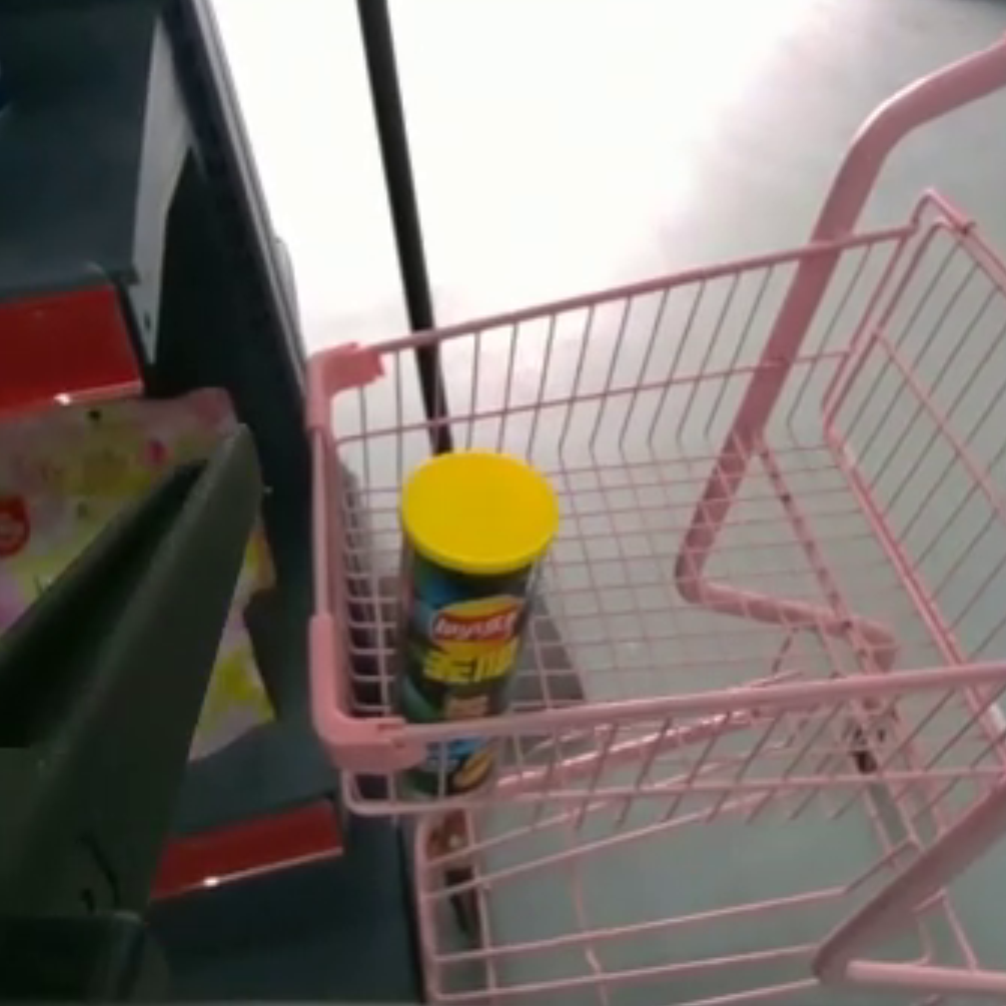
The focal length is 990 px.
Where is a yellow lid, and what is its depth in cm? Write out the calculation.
Pixel: (475, 506)
Endpoints: (400, 512), (557, 512)
Size in pixels = 557 - 400 = 157 px
Physical size: about 6.6 cm
Distance = focal length * physical size / size in pixels = 990 * 6.6 / 157 = 41.6 cm
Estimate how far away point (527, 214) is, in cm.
213.3
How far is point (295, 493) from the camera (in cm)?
75.1
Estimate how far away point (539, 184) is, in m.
2.201
